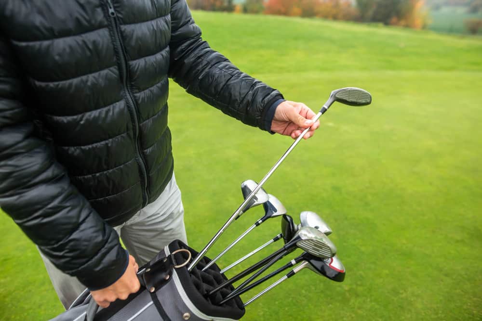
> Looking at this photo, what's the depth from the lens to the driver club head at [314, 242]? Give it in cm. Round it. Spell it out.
One hundred four centimetres
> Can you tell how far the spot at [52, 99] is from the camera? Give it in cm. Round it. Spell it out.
Ninety-five centimetres
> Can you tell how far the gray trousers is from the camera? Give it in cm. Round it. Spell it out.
One hundred thirty centimetres
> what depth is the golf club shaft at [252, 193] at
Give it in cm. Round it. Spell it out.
One hundred sixteen centimetres
